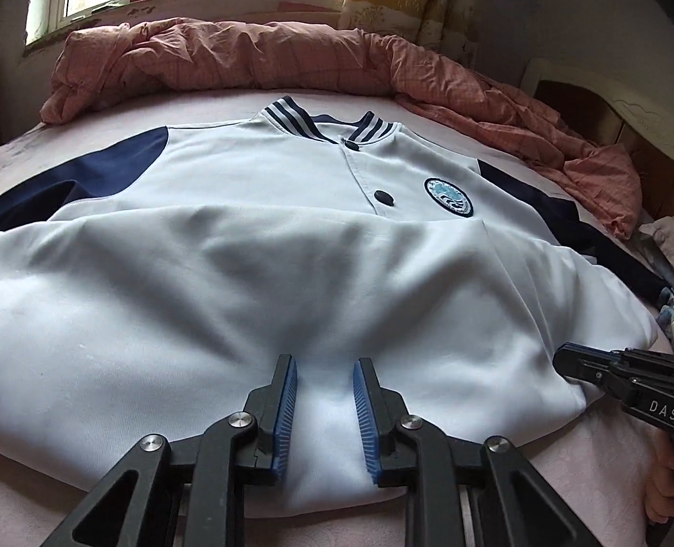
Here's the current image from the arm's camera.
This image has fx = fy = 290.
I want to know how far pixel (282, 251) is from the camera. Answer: Around 13.8 centimetres.
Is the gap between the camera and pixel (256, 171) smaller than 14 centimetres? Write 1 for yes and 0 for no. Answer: 0
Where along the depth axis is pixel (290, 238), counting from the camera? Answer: Around 14.1 centimetres.
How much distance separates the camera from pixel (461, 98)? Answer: Around 60.8 centimetres.
